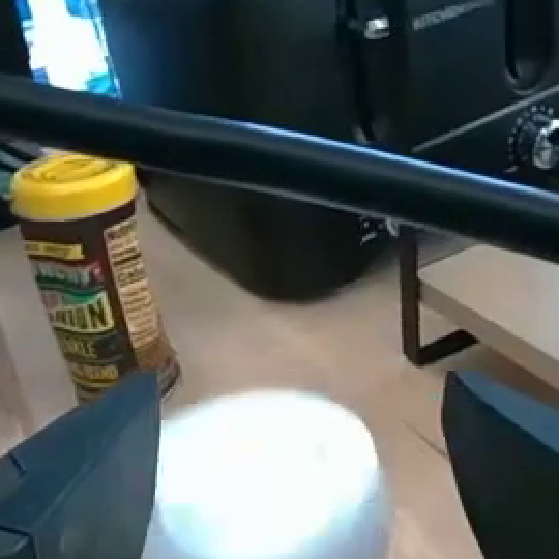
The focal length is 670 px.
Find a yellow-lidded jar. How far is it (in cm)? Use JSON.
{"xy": [71, 189], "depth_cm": 24.8}
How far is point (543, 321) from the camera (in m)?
0.24
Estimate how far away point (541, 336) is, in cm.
23.2
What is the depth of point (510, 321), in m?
0.24
